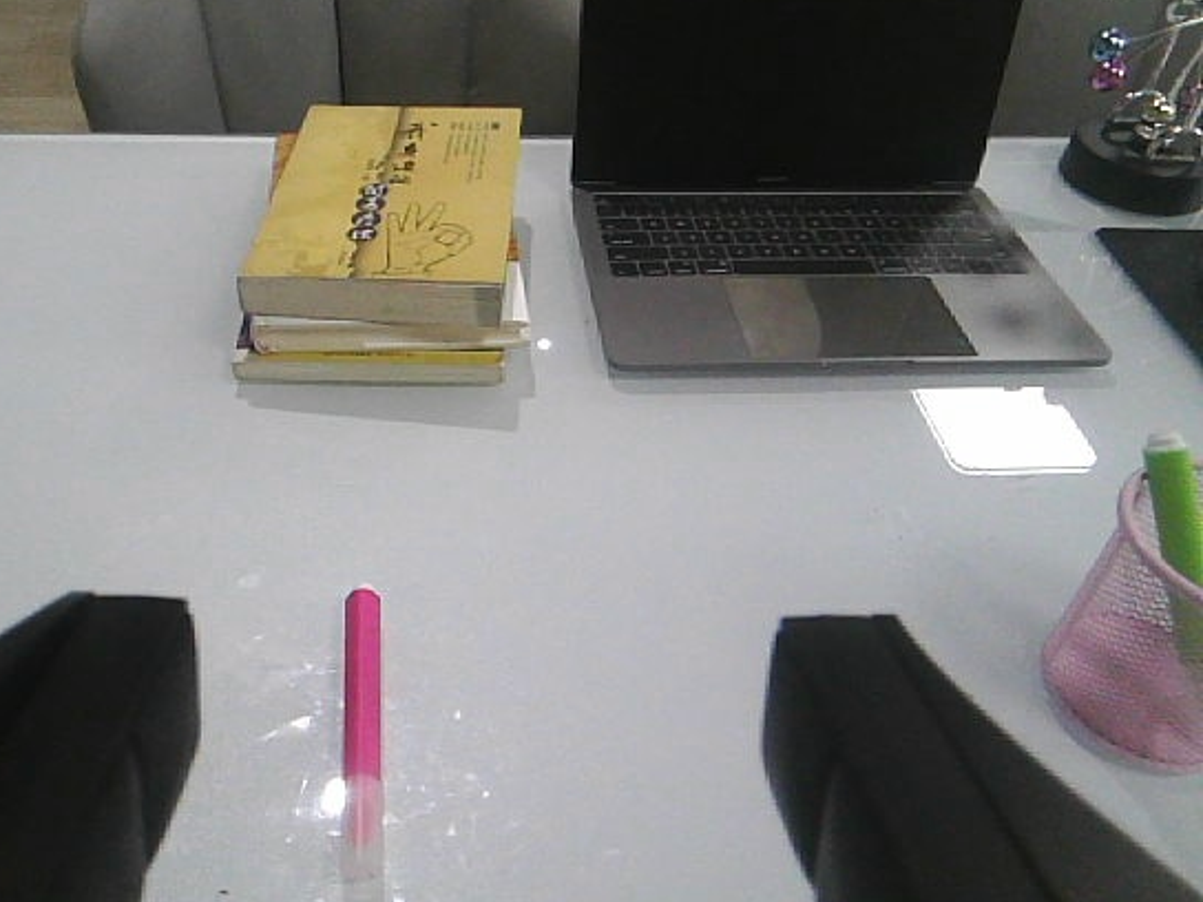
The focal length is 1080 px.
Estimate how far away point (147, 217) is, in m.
0.741
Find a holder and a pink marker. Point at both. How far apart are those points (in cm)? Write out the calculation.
Holder: pixel (1122, 662), depth ≈ 43.6 cm
Pink marker: pixel (365, 606), depth ≈ 48.0 cm
Difference in the image plane ≈ 30.7 cm
Depth difference = 48.0 - 43.6 = 4.4 cm
Straight-line distance = √(difference in the image plane² + depth difference²) = √(30.7² + 4.4²) = 31.0 cm
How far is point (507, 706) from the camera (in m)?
0.464
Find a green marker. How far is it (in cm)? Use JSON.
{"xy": [1170, 469], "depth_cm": 42.8}
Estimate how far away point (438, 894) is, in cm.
40.2
